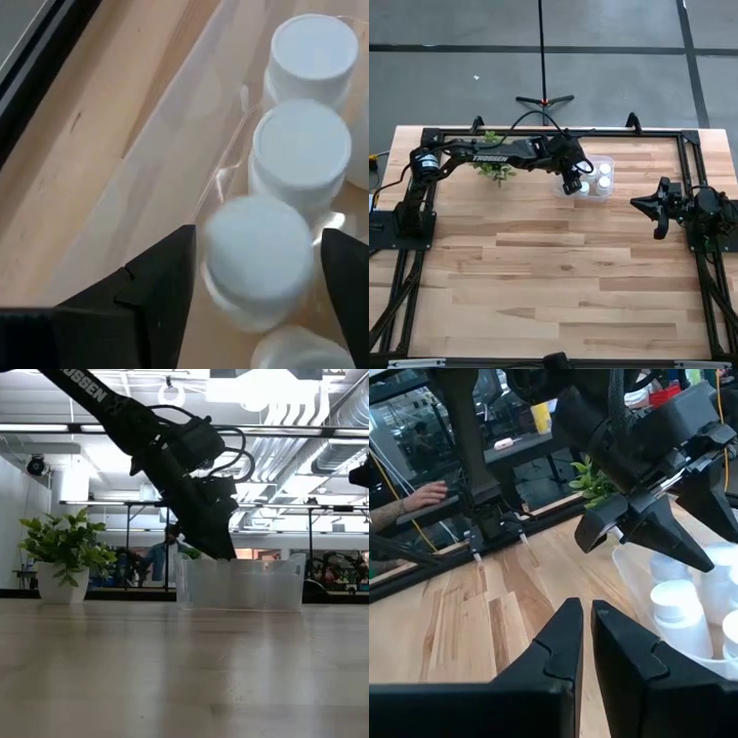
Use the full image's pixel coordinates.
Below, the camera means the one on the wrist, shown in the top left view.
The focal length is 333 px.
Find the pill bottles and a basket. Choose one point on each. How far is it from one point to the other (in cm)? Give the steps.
Pill bottles: pixel (301, 144), depth ≈ 12.5 cm
Basket: pixel (140, 163), depth ≈ 21.1 cm
Gap across the image ≈ 8.5 cm
Depth gap = 21.1 - 12.5 = 8.6 cm
Distance = √(gap across the image² + depth gap²) = √(8.5² + 8.6²) = 12.1 cm
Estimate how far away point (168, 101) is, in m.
0.23
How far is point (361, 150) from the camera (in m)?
0.16
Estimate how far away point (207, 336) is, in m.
0.17
